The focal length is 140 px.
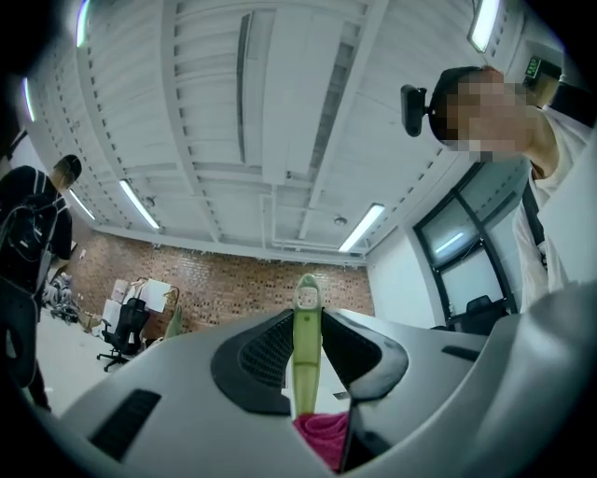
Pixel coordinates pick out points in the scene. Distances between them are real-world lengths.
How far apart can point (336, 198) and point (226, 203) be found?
6.067 ft

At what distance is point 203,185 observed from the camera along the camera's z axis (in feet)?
6.12

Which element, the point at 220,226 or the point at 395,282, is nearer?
the point at 395,282

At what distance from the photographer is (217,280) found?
2.41 metres

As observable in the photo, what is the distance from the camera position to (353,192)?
2.04 meters

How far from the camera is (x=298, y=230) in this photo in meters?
2.77

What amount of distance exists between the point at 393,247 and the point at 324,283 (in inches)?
60.66

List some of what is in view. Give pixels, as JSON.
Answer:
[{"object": "brush", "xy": [306, 307]}]

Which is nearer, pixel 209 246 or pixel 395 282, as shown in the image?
pixel 395 282

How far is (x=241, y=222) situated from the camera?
2601 millimetres

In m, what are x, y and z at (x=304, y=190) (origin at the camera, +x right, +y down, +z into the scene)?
(0.007, -0.732, 2.040)

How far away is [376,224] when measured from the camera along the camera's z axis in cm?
265.6

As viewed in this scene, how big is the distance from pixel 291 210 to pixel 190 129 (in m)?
1.85

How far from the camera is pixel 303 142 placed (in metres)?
1.17

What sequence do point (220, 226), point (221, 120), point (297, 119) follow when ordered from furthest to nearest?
point (220, 226) → point (221, 120) → point (297, 119)

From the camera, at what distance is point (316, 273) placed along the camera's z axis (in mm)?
2942

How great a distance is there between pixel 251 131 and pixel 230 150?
0.59m

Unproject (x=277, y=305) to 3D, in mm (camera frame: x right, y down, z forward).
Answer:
(-484, 1202, 2412)
